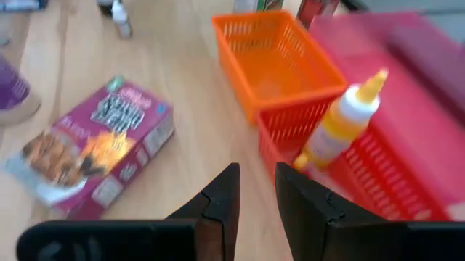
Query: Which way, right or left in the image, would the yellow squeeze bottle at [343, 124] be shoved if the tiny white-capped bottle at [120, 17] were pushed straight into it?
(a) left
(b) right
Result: b
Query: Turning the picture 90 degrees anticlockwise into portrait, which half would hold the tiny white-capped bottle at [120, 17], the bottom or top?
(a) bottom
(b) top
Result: a
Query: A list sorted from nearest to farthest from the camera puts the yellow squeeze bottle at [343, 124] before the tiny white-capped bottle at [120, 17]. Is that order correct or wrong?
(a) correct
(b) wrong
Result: a
